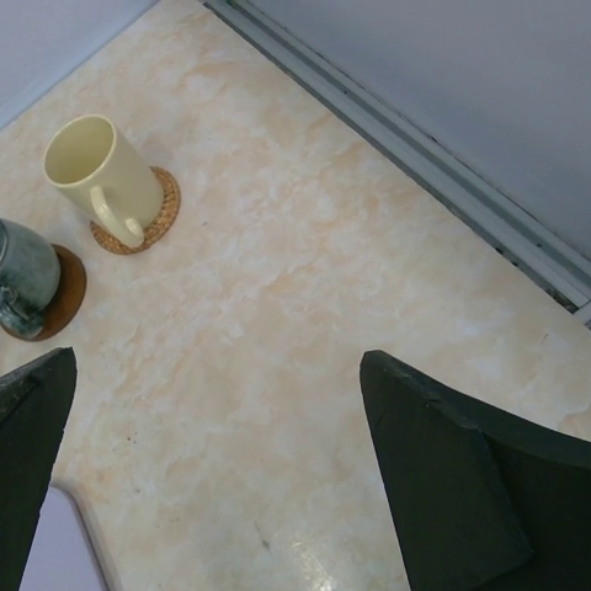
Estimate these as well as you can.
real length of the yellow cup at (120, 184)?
4.7 inches
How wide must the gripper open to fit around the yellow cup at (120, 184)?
2.9 inches
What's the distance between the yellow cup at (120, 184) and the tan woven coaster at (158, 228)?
2.8 inches
